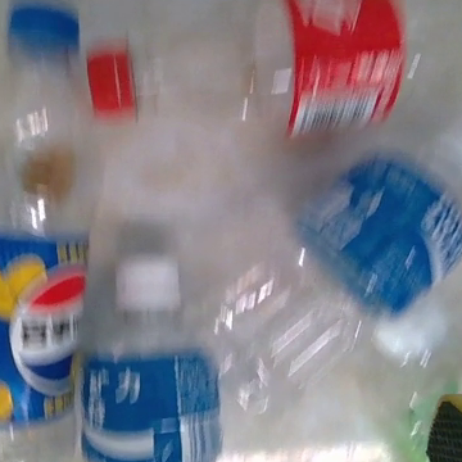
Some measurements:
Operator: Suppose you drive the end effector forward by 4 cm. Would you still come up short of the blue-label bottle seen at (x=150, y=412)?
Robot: Yes
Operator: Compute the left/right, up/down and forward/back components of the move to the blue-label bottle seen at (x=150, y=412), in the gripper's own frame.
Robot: Measured from the fingertips in the gripper frame, the blue-label bottle seen at (x=150, y=412) lies 0.6 in left, 3.2 in down and 3.1 in forward.
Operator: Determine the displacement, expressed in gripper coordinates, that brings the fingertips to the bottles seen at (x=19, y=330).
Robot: The TCP reaches the bottles seen at (x=19, y=330) after a tool-frame translation of 2.6 in left, 1.9 in down and 3.5 in forward.
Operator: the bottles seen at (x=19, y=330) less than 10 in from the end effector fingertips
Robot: Yes
